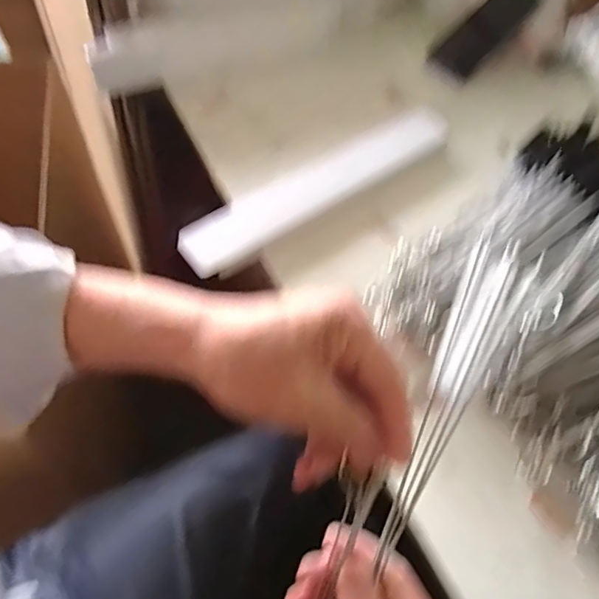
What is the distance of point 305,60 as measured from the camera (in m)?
0.648

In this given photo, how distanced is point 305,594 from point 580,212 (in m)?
0.400

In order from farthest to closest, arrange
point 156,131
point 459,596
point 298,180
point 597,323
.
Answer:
point 156,131
point 298,180
point 597,323
point 459,596

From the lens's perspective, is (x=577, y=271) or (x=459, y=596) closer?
(x=459, y=596)

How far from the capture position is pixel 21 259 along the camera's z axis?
0.906 ft

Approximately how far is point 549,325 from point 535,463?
11.2 cm

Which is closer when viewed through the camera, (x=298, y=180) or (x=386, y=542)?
(x=386, y=542)

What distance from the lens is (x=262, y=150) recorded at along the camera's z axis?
0.613 metres

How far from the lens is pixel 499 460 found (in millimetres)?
416

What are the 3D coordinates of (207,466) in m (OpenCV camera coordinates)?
(-0.096, 0.176, 0.558)

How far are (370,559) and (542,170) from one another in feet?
1.321

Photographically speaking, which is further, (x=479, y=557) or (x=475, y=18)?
(x=475, y=18)

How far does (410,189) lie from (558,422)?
0.918 ft

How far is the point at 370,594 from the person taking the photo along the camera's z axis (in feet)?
0.960

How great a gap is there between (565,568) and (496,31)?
2.043 feet

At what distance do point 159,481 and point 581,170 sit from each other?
52.9cm

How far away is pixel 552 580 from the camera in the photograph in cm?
37.4

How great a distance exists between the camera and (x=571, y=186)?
1.604ft

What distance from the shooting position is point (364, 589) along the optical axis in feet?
0.965

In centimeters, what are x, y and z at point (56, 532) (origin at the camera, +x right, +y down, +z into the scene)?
(-21.9, 21.1, 48.9)

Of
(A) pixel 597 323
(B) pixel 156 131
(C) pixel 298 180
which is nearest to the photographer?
(A) pixel 597 323

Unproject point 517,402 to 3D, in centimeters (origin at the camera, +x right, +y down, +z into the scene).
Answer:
(17.9, 8.4, 41.8)

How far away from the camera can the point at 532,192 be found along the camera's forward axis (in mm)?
502
